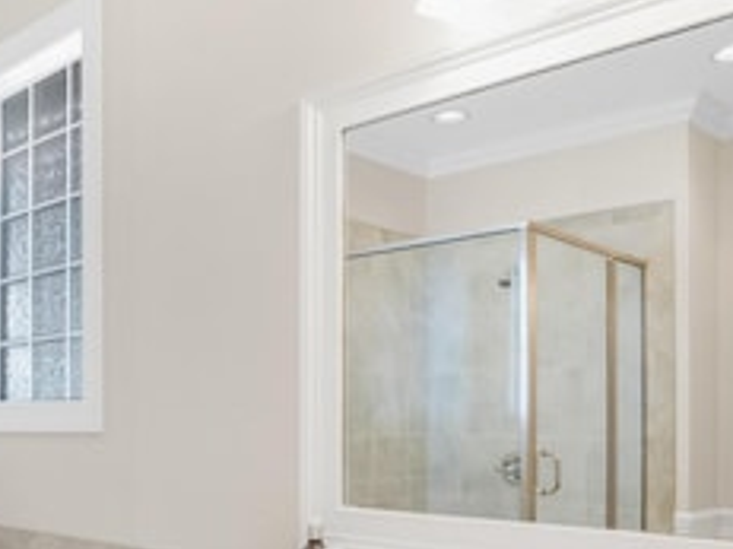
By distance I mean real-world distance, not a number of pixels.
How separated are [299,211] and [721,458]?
3.00 feet

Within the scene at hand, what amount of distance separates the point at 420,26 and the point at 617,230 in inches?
21.1

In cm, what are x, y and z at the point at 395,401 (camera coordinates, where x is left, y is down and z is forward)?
(-5, 25, 173)

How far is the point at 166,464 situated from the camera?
2042 millimetres

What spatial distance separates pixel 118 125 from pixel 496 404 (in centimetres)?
125

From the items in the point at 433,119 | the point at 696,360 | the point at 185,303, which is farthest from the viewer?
the point at 185,303

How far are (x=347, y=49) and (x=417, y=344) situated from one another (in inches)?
23.7

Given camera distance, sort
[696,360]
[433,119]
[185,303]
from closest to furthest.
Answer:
1. [696,360]
2. [433,119]
3. [185,303]

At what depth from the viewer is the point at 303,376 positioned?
181 centimetres

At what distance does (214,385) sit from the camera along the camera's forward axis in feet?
6.49

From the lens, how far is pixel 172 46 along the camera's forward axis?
7.22 feet

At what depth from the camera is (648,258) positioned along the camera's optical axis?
1501mm

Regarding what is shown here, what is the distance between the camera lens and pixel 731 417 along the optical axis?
1.39m

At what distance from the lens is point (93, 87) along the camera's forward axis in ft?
7.77

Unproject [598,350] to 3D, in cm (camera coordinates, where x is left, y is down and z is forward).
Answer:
(-37, 14, 154)

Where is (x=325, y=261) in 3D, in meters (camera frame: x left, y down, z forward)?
(0.10, -0.02, 1.84)

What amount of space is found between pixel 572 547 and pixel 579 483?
0.35 ft

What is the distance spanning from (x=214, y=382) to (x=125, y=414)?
1.12 feet

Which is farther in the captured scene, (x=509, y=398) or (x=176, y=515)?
(x=176, y=515)

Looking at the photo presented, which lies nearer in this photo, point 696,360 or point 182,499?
point 696,360

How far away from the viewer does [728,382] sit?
55.3 inches

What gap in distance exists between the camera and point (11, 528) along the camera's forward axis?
2.43m

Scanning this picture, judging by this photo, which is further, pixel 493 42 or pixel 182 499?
pixel 182 499
